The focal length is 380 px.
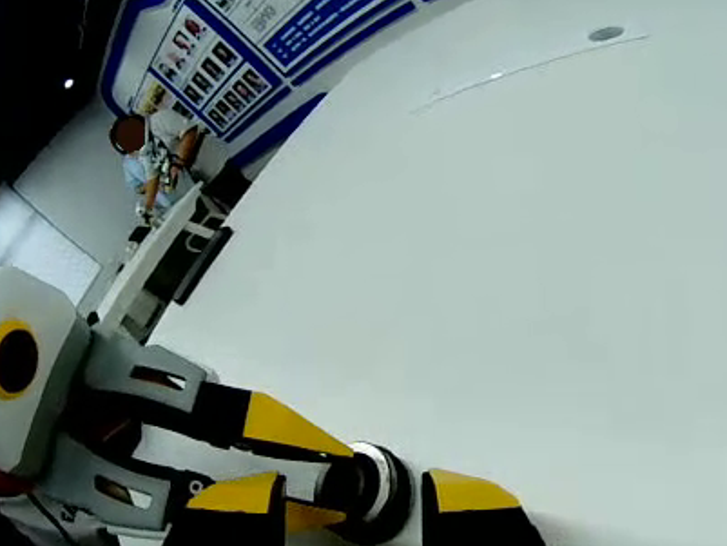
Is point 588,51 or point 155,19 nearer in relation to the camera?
point 588,51

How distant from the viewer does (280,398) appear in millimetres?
242

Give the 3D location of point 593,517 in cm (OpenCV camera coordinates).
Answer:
(7.6, 7.8, 8.9)

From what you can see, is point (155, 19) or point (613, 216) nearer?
point (613, 216)

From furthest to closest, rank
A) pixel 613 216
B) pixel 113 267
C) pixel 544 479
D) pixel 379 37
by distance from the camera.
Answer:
pixel 113 267 > pixel 379 37 > pixel 613 216 > pixel 544 479

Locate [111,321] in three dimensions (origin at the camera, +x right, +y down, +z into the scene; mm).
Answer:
(-1342, 244, 1717)

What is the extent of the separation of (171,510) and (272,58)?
290.0 centimetres

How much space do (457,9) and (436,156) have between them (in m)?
0.712

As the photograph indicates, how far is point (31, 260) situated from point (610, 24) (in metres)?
4.523

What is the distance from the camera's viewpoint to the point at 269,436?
0.135 m

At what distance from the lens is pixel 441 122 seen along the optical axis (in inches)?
14.08

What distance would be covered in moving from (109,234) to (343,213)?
407.2 centimetres

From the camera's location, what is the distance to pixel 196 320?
464 mm

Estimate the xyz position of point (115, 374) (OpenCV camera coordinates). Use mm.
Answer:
(-107, 42, 136)

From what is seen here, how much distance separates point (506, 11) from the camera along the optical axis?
501 mm

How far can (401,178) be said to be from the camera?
1.090 ft

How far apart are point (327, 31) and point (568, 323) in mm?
2550

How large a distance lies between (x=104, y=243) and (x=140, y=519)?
13.921 feet

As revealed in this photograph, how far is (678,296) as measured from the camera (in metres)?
0.113

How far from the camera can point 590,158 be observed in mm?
193

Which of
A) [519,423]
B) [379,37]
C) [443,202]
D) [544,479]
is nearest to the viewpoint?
[544,479]

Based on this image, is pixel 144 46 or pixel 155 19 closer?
pixel 155 19

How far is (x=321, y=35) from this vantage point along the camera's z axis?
2151mm
